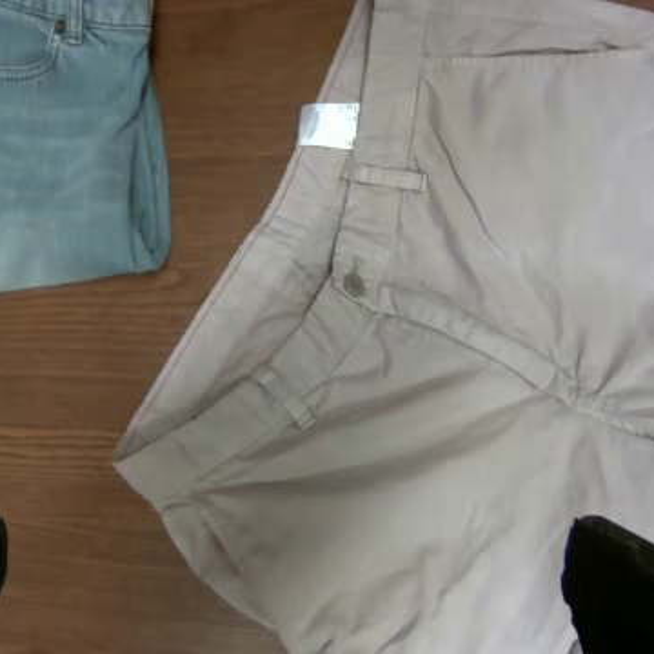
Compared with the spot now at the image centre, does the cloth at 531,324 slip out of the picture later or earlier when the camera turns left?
earlier

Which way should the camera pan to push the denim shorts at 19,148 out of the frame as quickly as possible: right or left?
right

